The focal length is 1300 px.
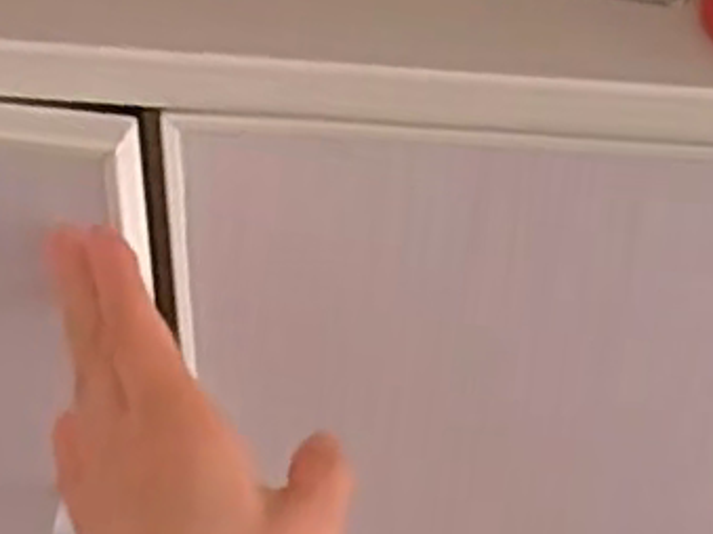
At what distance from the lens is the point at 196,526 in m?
0.35

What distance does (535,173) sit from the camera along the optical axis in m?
0.44

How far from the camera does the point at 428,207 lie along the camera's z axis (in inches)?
17.76

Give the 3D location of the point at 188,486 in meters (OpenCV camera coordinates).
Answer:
(-0.044, 0.058, 0.353)

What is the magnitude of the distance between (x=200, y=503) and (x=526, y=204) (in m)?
0.16

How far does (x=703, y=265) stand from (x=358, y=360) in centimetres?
13.2

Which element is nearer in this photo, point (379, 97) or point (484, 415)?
point (379, 97)

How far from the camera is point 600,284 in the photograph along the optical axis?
0.46 m

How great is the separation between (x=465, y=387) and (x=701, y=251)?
106mm

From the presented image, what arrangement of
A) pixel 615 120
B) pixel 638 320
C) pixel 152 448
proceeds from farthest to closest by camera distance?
pixel 638 320 → pixel 615 120 → pixel 152 448

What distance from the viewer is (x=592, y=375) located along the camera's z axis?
0.49 meters

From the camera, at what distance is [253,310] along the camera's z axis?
47.5 cm

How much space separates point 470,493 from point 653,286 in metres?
0.12

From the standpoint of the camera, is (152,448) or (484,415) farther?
(484,415)

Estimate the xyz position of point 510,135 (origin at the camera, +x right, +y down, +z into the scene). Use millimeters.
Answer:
(52, -44, 434)

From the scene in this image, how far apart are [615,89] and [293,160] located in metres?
0.11

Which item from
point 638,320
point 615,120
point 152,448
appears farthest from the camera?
point 638,320

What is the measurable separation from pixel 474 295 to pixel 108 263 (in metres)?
0.14

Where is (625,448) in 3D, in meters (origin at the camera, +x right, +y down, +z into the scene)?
(0.105, 0.071, 0.502)

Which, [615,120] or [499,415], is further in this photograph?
[499,415]

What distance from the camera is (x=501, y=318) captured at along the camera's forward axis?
1.567 ft

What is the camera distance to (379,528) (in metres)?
0.53

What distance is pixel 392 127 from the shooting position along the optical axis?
1.423ft
